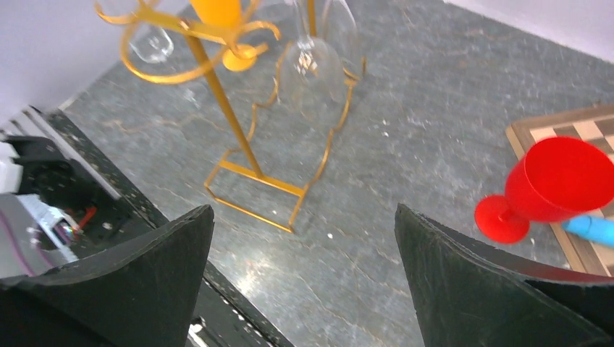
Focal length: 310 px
Prompt: How far back from the lens is the point at (x=59, y=178)?
Response: I'd say 0.460m.

Prompt: Checking: how far is the point at (x=59, y=178) from the point at (x=15, y=22)?
Response: They're about 0.382m apart.

Prompt: depth of the point at (x=464, y=124)
Response: The point at (x=464, y=124) sits about 0.533m away.

